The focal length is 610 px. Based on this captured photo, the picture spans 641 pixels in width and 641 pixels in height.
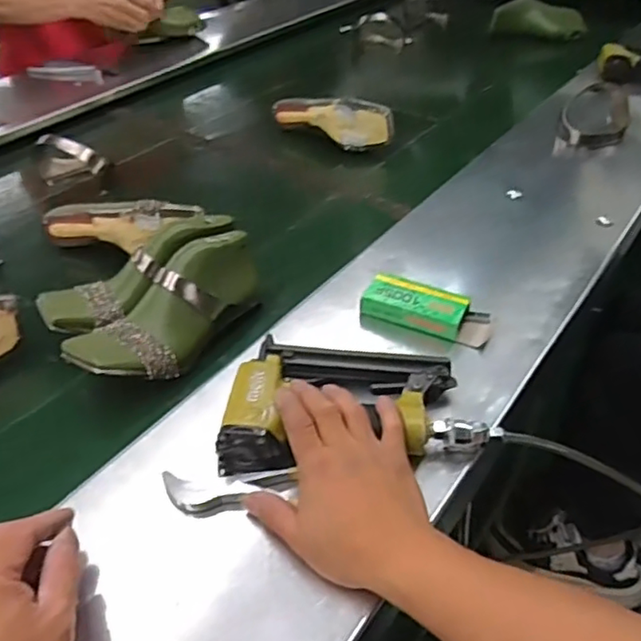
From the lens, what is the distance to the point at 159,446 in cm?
53.0

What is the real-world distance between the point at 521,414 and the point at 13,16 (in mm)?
1237

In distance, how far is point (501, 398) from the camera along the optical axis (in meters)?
0.570

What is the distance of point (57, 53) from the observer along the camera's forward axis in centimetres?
139.5

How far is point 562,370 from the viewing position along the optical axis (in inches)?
36.68

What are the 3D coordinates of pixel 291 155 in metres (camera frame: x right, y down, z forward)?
(-0.053, -0.298, 1.104)

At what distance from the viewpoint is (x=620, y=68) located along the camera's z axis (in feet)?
3.945

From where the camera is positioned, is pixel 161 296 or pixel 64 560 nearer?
pixel 64 560

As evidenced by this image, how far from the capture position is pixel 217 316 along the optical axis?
0.664m

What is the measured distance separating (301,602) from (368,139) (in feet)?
2.526

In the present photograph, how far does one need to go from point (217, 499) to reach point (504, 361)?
0.308 metres

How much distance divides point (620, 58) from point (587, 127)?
0.869 ft

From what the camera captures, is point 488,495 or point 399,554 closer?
point 399,554

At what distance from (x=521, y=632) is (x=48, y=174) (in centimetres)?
92.2

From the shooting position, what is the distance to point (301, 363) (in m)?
0.569

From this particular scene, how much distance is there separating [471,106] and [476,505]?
56.71 inches

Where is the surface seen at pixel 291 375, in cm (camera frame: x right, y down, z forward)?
(-2.7, 5.1, 55.5)

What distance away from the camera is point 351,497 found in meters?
0.428

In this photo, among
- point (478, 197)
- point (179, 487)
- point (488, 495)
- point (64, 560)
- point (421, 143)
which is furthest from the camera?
point (421, 143)

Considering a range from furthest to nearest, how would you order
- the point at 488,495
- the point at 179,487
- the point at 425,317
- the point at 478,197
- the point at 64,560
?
1. the point at 488,495
2. the point at 478,197
3. the point at 425,317
4. the point at 179,487
5. the point at 64,560

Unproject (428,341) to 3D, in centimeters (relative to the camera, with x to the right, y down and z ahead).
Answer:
(11.1, 2.2, 62.7)

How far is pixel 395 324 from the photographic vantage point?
645 millimetres
